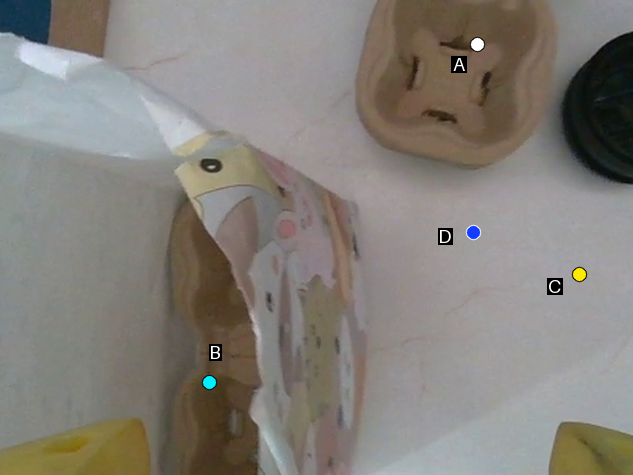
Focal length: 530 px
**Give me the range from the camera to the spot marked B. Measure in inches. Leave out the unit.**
13.9

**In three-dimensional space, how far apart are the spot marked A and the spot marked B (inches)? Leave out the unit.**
10.9

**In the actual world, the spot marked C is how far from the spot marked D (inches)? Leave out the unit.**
3.0

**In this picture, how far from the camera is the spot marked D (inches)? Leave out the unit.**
14.3

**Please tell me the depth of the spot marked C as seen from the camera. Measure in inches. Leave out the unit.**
13.9

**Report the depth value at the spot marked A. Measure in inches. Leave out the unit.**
13.1

